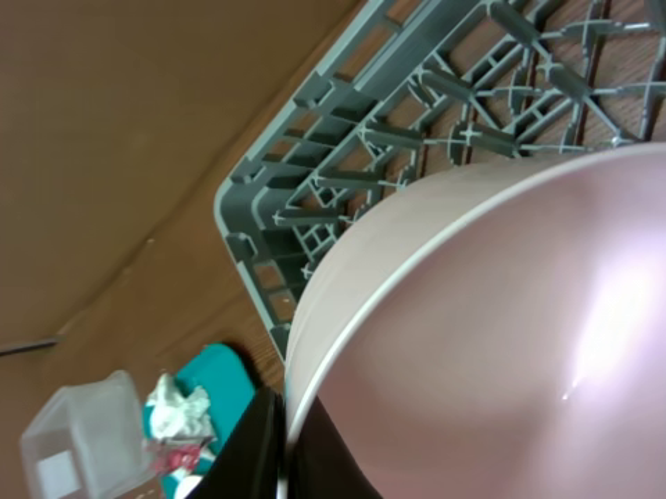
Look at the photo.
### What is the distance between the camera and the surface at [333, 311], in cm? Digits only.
8.2

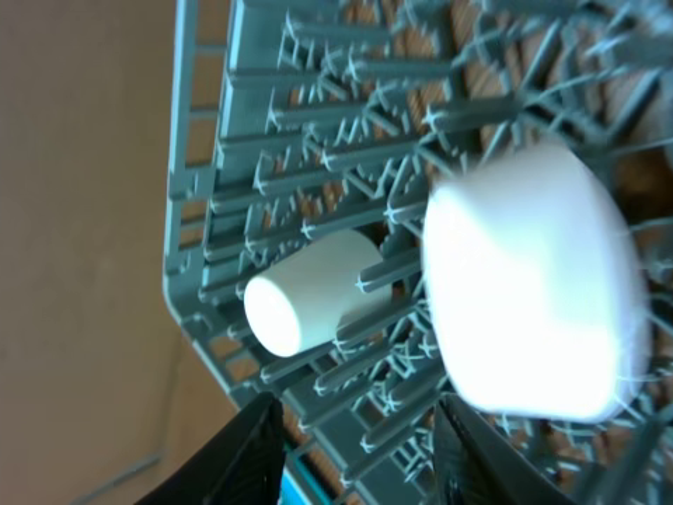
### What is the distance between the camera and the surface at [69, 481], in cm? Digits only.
91.9

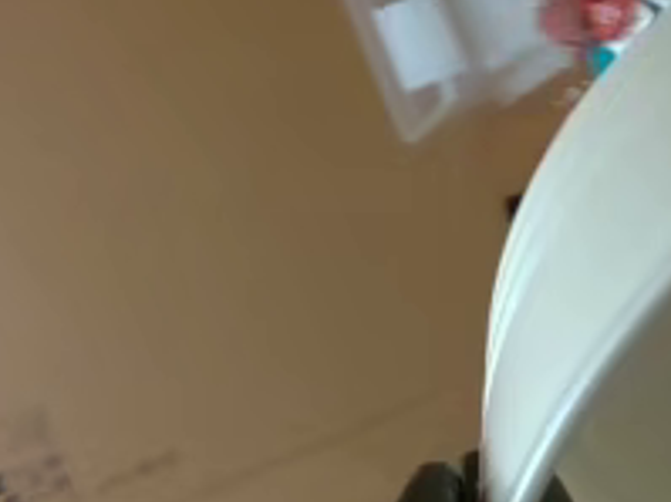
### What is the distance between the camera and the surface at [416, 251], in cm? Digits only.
110.6

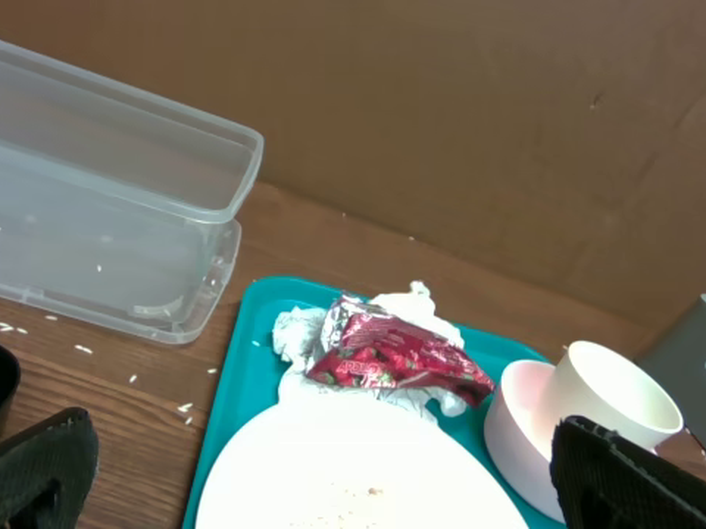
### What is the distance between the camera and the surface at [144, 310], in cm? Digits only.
32.7

